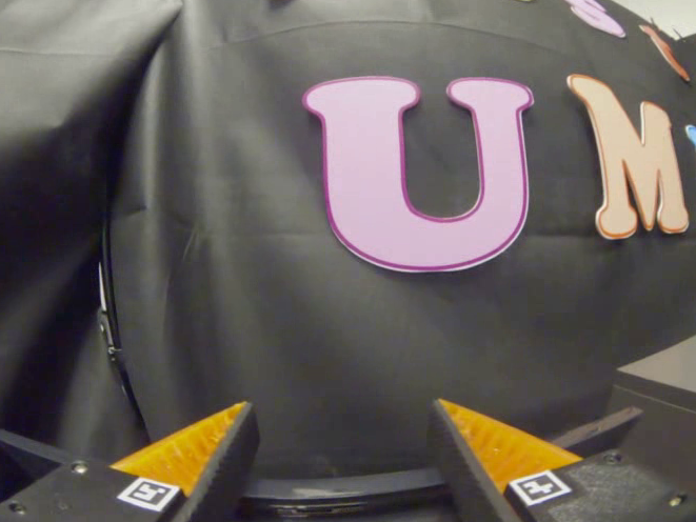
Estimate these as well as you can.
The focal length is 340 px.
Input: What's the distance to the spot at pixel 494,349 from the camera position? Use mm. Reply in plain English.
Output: The estimated depth of the spot at pixel 494,349 from the camera is 407 mm.
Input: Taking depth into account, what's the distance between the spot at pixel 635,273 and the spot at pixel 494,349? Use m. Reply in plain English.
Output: The real-world distance between the spot at pixel 635,273 and the spot at pixel 494,349 is approximately 0.28 m.
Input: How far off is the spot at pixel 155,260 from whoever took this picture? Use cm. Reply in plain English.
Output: The distance from the camera to the spot at pixel 155,260 is 34 cm.
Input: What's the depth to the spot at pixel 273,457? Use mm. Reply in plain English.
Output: The camera sees the spot at pixel 273,457 at a depth of 414 mm.
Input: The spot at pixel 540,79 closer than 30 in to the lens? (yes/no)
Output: Yes
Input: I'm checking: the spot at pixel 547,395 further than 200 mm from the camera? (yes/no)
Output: Yes
